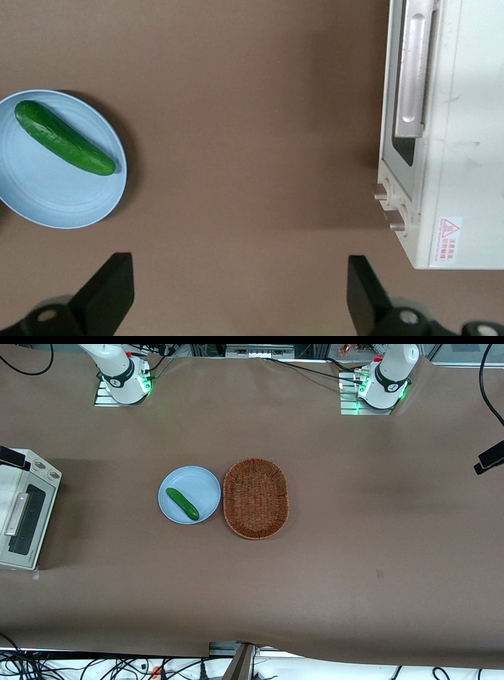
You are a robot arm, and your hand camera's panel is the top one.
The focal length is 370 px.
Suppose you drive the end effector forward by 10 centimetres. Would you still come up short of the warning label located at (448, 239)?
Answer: yes
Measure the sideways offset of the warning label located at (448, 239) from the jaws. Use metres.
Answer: right 0.190
